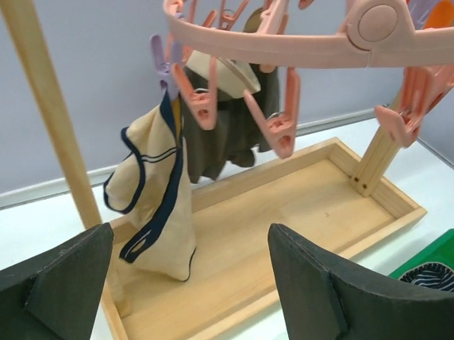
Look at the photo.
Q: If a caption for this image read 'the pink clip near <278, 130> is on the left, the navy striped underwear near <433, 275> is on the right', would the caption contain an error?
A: no
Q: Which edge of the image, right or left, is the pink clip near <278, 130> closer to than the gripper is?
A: right
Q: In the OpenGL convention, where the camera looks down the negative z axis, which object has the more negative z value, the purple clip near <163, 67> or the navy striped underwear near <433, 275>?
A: the navy striped underwear
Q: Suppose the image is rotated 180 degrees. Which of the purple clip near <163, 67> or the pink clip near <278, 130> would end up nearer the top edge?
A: the pink clip
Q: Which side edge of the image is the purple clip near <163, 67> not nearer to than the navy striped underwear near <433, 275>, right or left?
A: right
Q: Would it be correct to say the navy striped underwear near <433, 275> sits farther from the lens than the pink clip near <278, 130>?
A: yes
